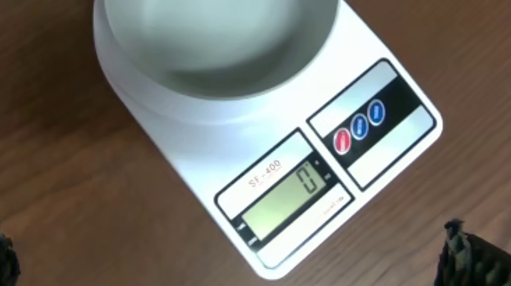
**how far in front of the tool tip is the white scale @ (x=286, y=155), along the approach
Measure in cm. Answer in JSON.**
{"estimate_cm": 16}

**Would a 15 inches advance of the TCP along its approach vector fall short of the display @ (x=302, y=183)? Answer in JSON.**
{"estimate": false}

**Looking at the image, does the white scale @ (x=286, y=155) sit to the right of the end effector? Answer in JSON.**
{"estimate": true}

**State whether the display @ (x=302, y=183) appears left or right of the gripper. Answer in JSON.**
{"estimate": "right"}

